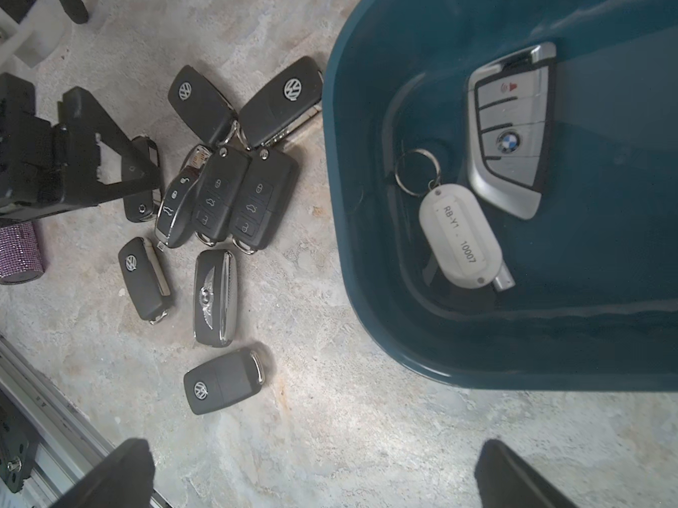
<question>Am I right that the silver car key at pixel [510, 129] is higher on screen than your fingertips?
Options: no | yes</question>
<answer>yes</answer>
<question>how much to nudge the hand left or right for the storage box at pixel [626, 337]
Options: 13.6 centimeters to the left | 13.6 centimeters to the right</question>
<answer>13.6 centimeters to the right</answer>
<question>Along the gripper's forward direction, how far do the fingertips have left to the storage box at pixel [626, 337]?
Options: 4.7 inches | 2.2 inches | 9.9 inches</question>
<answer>2.2 inches</answer>
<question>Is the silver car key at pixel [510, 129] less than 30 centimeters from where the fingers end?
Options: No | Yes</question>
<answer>Yes</answer>
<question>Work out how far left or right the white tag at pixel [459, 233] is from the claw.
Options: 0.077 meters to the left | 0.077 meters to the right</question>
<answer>0.077 meters to the right</answer>
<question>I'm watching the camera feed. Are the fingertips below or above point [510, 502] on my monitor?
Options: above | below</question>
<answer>above</answer>
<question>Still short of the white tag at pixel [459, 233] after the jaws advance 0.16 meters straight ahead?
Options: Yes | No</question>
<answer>No</answer>
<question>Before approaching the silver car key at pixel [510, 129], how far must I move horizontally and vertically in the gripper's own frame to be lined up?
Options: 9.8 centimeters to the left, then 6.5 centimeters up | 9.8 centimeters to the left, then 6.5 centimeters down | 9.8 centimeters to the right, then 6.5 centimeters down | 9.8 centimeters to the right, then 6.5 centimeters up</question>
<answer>9.8 centimeters to the right, then 6.5 centimeters up</answer>
